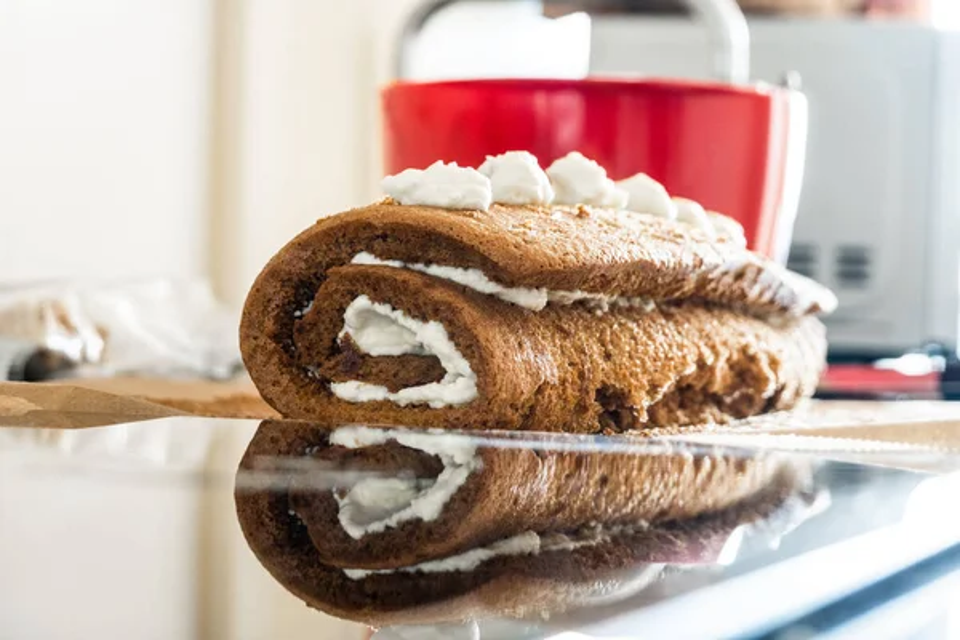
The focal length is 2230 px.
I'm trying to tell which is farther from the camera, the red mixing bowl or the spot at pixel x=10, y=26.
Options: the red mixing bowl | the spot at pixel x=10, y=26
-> the spot at pixel x=10, y=26
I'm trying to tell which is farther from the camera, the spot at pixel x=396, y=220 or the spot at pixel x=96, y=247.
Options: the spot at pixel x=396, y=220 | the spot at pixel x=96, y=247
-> the spot at pixel x=96, y=247
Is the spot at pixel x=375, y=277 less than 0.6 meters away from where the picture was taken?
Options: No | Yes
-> No
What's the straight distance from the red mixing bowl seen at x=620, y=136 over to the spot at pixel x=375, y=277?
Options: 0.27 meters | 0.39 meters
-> 0.39 meters
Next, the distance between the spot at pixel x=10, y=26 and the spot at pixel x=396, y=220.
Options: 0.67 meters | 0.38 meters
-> 0.67 meters
